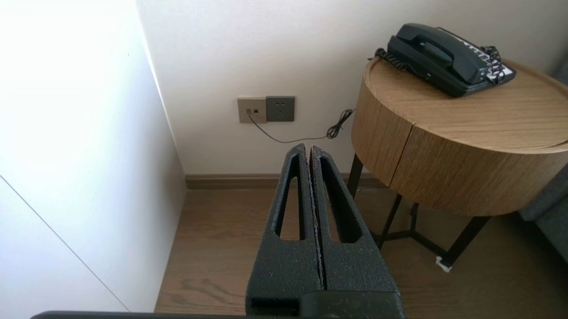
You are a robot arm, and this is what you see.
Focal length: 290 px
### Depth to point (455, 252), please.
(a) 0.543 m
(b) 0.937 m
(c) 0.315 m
b

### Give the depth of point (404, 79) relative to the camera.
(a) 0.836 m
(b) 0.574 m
b

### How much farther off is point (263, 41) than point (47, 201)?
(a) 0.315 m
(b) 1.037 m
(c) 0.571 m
a

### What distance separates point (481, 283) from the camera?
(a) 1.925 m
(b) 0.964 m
b

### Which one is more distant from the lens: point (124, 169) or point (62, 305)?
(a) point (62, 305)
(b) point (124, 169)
b

